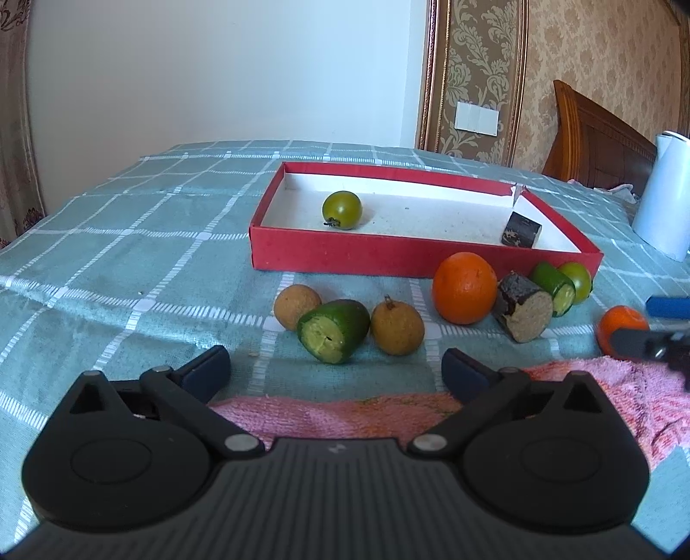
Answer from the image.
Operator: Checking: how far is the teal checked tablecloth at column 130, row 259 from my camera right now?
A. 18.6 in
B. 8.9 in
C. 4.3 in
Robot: B. 8.9 in
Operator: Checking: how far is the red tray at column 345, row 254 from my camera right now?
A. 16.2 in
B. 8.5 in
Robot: B. 8.5 in
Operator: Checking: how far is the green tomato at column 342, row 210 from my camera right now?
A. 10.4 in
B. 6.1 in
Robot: A. 10.4 in
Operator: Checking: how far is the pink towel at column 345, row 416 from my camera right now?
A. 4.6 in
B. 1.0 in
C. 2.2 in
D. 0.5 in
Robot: A. 4.6 in
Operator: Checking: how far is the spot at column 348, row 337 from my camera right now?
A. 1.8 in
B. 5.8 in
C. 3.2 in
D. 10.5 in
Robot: B. 5.8 in
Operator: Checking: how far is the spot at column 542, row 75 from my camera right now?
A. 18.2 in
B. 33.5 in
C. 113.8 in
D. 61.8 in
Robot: B. 33.5 in
